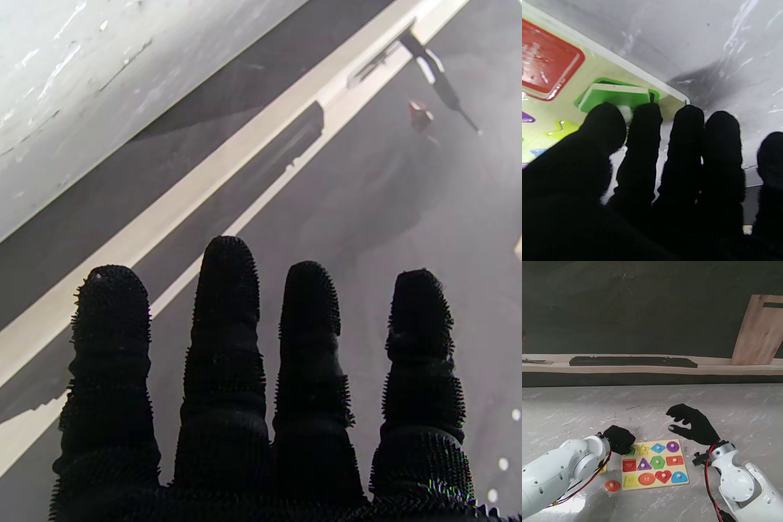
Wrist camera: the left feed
Work out how far the pale shelf located at (198,196) is from the camera's viewpoint. Don't use digits.
Twenty-two inches.

From where this photo was taken, how far away is pixel (516,352)? Don't use digits.
Twenty-eight inches.

Pixel (171,50) nearer to the lens than pixel (499,425)? Write 1 for yes and 0 for no.
1

Which is at a greater distance from the camera, pixel (188,171) or pixel (418,164)?
Pixel (418,164).

If you stretched a string from pixel (499,425) straight to pixel (188,171), how long would it be? Don't use digits.
Twenty-six inches.

What's the camera depth reading for pixel (213,108)? Don't use digits.
Twenty-three inches.

Pixel (291,195) is how far from the camera? Don't use digits.
Twenty-four inches.

